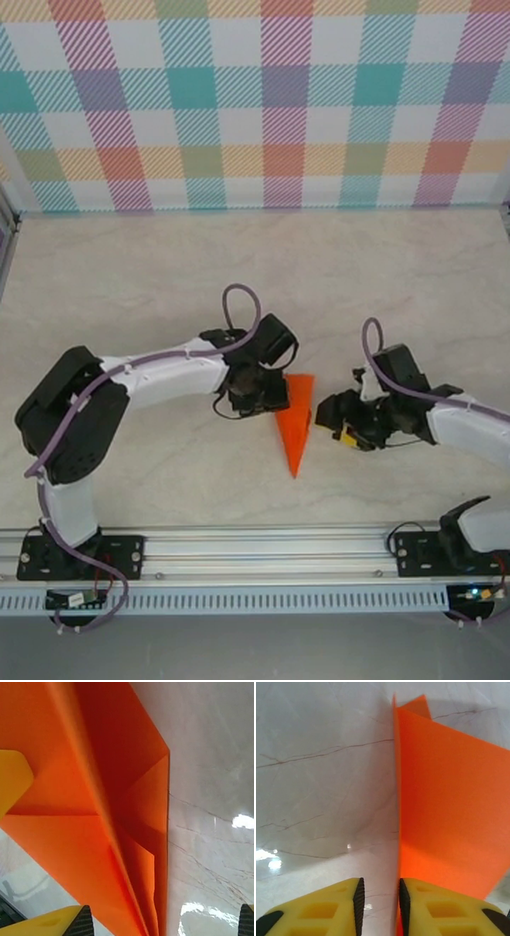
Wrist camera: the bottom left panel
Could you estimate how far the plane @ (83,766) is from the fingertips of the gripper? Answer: Around 0.071 m, I'd say.
